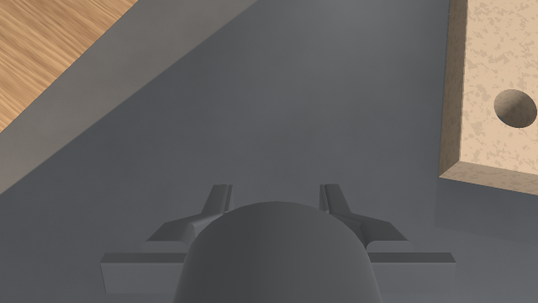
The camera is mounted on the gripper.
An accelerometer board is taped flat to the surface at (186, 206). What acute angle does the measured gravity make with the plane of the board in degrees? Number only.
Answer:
90
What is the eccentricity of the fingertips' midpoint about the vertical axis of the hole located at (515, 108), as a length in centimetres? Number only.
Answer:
14.7
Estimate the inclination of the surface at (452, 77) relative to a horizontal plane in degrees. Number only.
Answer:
90
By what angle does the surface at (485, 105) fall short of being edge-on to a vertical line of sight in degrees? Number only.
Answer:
90
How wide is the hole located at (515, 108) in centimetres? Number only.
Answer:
2.4
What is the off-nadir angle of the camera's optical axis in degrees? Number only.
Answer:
20
